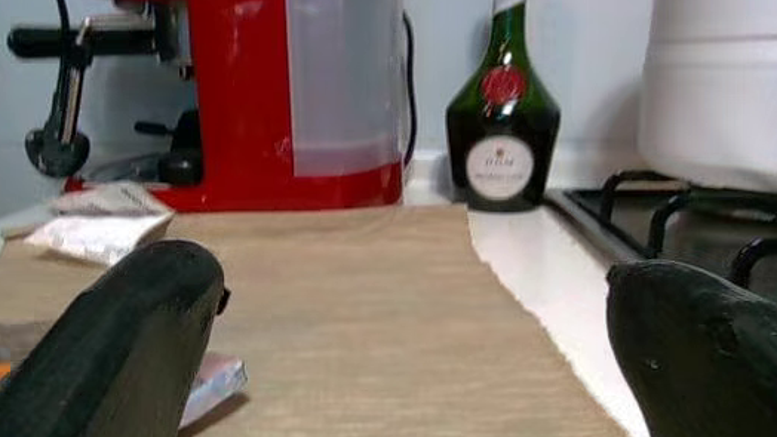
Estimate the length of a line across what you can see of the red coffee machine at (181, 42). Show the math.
Real size: about 32.1 cm
Opposite edges: (9, 42), (401, 42)
Size in the image = 401 - 9 = 392 px
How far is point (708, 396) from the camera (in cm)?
7.4
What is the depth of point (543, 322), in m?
0.287
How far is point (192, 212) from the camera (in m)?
0.424
